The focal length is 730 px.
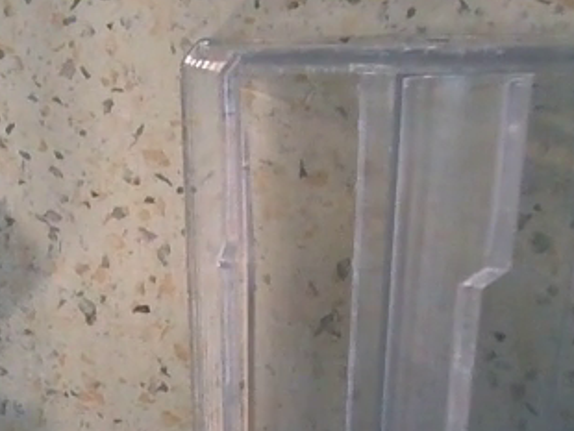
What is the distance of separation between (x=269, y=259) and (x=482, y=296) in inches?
1.59

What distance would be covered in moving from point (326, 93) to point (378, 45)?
0.039 ft

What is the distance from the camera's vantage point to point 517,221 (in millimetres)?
133

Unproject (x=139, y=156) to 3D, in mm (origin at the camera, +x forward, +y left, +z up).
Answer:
(141, 28, 11)

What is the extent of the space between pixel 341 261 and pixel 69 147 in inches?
2.26

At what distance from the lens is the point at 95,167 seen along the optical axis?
0.467 ft

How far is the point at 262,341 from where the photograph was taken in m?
0.14

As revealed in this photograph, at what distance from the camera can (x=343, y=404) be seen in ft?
0.47

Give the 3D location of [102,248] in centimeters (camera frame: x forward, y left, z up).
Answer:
(14.6, 3.7, -0.7)

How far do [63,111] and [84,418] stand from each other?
0.218 ft

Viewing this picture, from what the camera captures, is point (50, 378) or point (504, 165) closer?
point (504, 165)

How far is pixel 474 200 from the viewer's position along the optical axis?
0.436ft

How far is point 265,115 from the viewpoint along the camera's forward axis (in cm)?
13.5

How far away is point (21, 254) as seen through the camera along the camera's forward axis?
149 millimetres

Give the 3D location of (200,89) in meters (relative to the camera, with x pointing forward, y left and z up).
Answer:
(0.136, 0.016, 0.023)

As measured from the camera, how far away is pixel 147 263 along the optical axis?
0.475 feet

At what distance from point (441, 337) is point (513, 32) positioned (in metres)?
0.06

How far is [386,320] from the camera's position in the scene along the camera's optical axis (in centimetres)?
13.9
